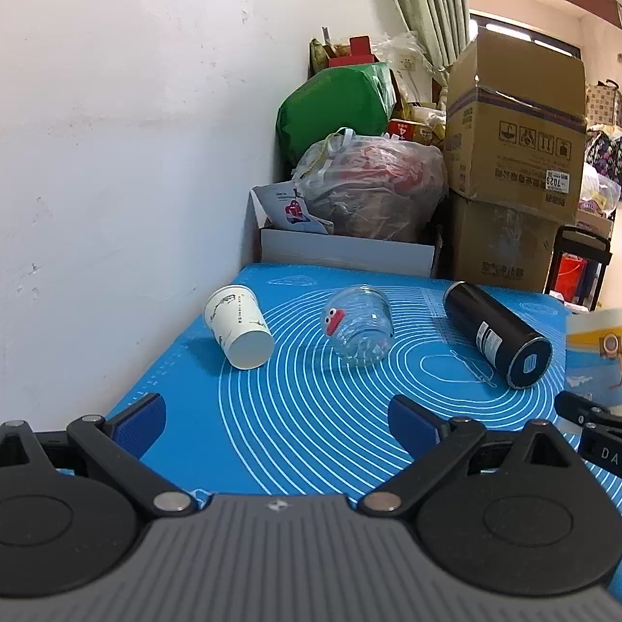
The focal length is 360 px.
If a tool must reach the white paper cup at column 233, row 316 from the side not facing the black cylinder at column 512, row 346, is that right or left, from the camera's view? -> left
Would it be wrong to say the black cylinder at column 512, row 346 is in the right half of the picture? -> no
